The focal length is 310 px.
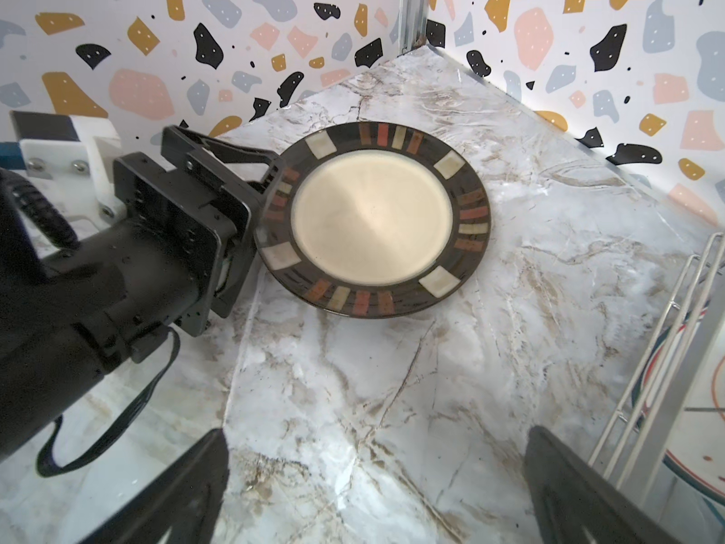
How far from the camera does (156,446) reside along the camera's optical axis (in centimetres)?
22.1

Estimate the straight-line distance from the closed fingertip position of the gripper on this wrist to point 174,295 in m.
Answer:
0.134

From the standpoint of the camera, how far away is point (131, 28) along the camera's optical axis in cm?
33.0

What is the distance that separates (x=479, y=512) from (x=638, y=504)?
0.351 ft

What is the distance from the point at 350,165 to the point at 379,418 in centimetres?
23.3

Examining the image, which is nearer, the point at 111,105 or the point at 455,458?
the point at 455,458

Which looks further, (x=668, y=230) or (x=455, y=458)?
(x=668, y=230)

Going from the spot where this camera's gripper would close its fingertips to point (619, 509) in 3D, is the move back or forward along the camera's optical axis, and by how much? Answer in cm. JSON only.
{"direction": "back", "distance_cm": 3.5}

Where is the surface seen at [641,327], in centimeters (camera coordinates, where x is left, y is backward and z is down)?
(-24.4, -25.3, 4.5)

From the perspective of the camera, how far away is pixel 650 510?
0.633ft

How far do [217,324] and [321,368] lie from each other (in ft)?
0.317

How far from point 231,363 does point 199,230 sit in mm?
124

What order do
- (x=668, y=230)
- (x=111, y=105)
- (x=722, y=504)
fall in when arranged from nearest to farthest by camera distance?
(x=722, y=504) < (x=668, y=230) < (x=111, y=105)

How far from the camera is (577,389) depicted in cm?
23.1

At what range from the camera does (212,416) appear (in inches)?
9.03

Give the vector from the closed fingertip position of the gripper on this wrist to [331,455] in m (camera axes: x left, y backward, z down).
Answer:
(0.025, -0.120, 0.070)

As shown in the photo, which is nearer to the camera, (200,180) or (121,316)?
(121,316)

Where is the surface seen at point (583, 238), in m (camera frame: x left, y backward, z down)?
(-0.226, -0.298, -0.032)

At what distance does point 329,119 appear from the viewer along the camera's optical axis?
392 mm

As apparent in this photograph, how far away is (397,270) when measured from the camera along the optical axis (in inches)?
10.57

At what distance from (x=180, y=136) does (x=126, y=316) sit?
0.306 feet

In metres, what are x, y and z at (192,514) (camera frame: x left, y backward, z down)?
(0.043, -0.080, 0.058)

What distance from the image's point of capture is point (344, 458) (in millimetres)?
214

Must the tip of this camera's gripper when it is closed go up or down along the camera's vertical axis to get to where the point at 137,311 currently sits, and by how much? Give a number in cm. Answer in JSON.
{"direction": "up", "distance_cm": 3.2}

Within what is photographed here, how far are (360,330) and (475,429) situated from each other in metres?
0.111

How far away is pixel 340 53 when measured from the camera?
0.480m

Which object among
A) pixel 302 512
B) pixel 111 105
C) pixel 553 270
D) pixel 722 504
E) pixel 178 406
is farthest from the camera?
pixel 111 105
